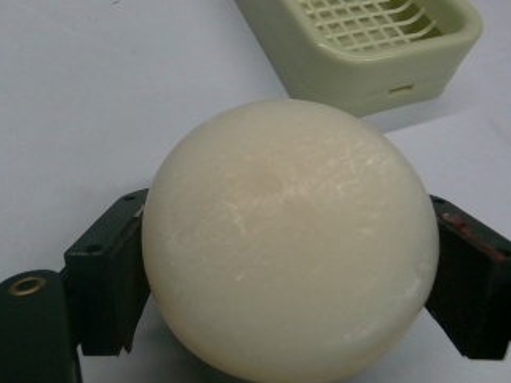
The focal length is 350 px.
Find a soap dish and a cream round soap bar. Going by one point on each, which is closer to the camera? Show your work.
Soap dish: pixel (368, 55), depth ≈ 13.5 cm
Cream round soap bar: pixel (289, 227), depth ≈ 6.9 cm
Comparison: 6.9 < 13.5
Closer to the camera: cream round soap bar
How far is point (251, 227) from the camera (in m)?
0.07
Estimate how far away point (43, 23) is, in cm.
17.5
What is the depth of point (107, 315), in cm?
6.8
